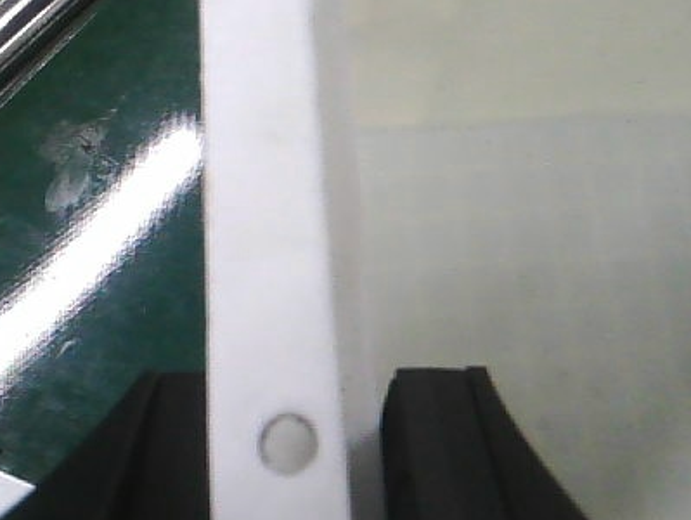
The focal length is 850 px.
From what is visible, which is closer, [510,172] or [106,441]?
[106,441]

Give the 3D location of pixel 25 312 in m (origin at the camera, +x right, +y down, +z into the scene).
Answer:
(-0.152, 0.025, 0.405)

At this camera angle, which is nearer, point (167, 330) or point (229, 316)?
point (229, 316)

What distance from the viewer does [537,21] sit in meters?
0.29

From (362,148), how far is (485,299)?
0.08 metres

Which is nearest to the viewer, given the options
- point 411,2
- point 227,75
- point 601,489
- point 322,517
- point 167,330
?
point 322,517

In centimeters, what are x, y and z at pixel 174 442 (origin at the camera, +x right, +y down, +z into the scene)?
(-1.8, 1.9, 9.1)

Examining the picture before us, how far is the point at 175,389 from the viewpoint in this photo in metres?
0.10

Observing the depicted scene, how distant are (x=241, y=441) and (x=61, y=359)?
1.102ft

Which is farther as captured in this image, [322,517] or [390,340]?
[390,340]

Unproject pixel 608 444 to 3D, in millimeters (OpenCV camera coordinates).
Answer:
(93, 65, 313)

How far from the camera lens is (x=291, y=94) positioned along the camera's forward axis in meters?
0.10

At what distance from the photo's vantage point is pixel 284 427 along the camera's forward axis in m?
0.08

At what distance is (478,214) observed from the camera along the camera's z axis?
33.2 cm

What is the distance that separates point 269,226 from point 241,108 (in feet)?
0.05

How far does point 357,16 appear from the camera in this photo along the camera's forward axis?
0.880 ft

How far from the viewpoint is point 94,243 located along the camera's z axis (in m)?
0.42

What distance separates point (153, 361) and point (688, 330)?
22.6 cm

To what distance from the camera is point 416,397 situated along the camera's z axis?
0.10 m

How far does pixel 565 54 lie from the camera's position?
0.988 feet

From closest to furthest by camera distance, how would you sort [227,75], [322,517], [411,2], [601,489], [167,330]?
[322,517] < [227,75] < [411,2] < [601,489] < [167,330]

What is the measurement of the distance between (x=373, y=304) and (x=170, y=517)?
243 millimetres

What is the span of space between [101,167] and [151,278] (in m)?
0.07
